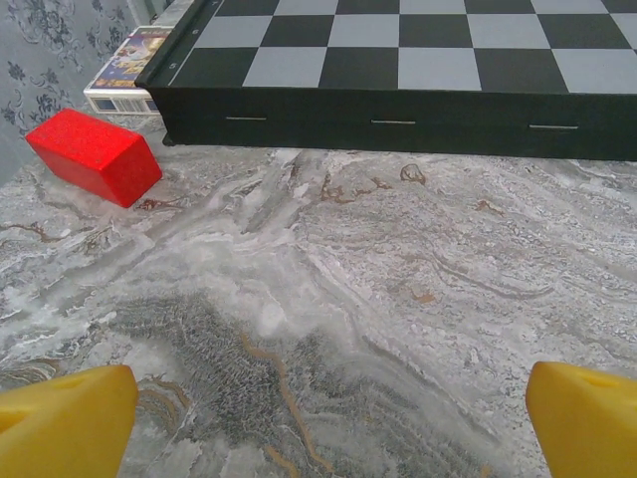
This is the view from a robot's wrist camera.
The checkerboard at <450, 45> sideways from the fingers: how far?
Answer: right 6.7 centimeters
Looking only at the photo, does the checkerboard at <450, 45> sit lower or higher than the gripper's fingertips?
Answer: higher
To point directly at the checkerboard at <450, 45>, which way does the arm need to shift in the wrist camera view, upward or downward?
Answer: up
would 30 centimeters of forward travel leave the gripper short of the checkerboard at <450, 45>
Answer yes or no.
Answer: no
